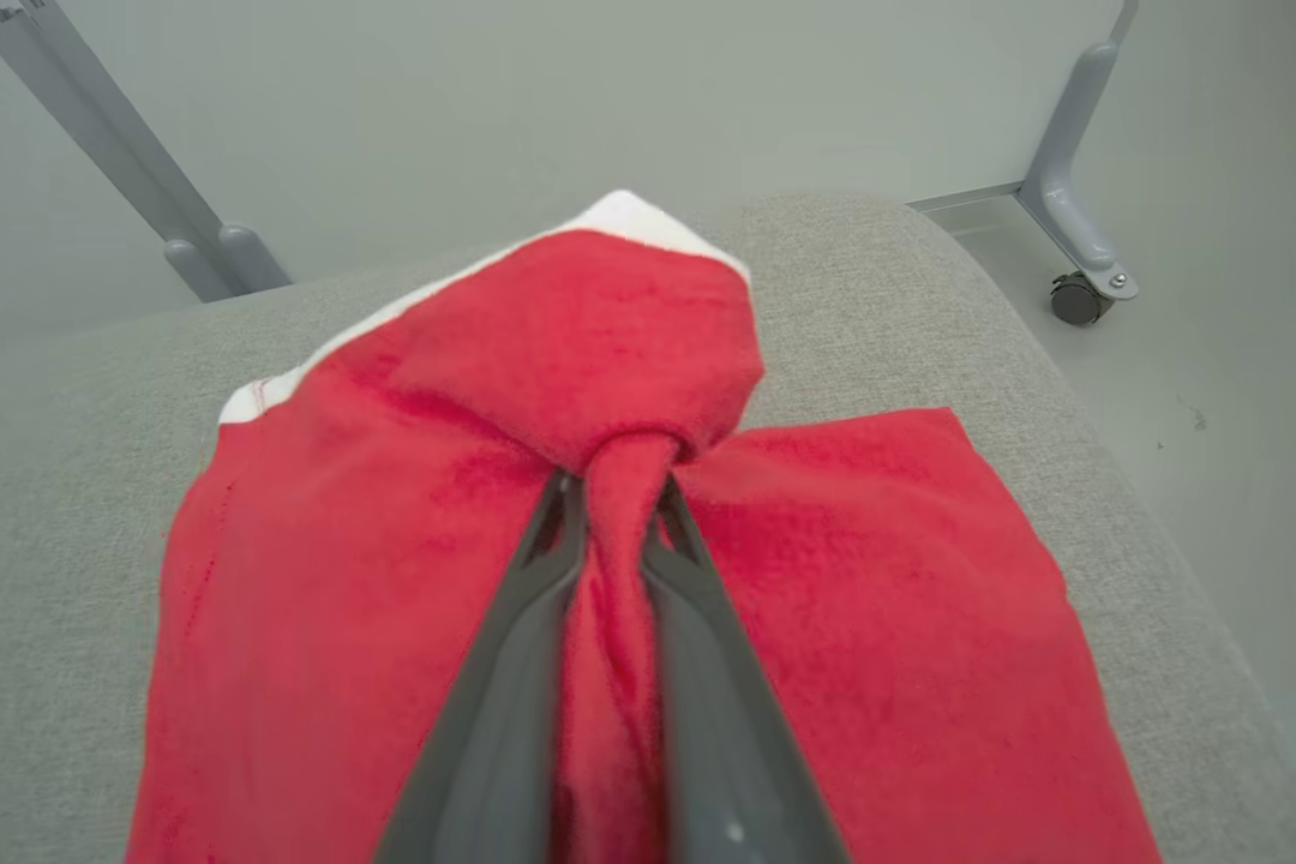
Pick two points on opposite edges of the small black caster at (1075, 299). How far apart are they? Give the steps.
Actual size ~ 6.7 cm
Endpoints: (1053, 280), (1098, 319)
Apparent size = sqrt((1098 - 1053)**2 + (319 - 280)**2) = 60 px
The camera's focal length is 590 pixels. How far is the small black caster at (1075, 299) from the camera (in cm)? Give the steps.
Depth = focal length * actual size / apparent size = 590 * 6.7 / 60 = 65.9 cm
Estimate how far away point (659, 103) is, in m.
0.593
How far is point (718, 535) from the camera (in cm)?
17.6
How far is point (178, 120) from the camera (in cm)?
54.9
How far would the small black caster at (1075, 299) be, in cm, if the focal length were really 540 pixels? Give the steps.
Depth = focal length * actual size / apparent size = 540 * 6.7 / 60 = 60.3 cm
